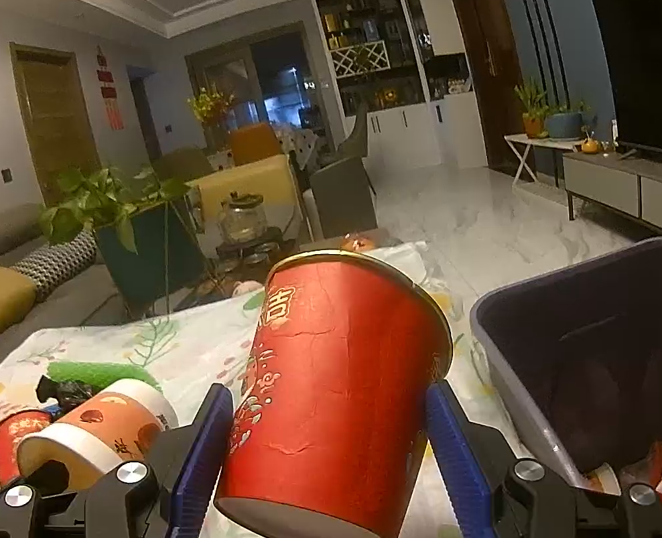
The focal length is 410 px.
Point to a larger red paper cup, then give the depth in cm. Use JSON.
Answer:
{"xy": [331, 410], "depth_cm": 9.4}

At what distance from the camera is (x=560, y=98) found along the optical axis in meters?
2.380

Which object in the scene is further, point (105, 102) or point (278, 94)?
point (278, 94)

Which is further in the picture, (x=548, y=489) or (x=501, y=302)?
(x=501, y=302)

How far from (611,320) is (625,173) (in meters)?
1.604

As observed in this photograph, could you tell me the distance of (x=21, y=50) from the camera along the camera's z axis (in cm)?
207.1

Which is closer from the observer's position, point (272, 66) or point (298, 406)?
point (298, 406)

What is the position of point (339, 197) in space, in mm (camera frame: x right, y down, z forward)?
(43, -376, 2137)

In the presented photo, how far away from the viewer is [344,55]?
4.438 meters

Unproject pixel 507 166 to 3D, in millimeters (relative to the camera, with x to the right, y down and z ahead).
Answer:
(1680, -993, 3588)

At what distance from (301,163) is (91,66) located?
91.55 inches

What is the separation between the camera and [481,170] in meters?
3.870

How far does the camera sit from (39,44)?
7.528ft

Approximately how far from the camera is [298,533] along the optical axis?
0.090 m

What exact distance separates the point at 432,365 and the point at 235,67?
5220mm

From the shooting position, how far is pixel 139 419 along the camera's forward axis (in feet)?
0.592

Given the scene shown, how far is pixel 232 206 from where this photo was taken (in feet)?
3.418

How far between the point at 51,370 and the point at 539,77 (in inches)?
129.75
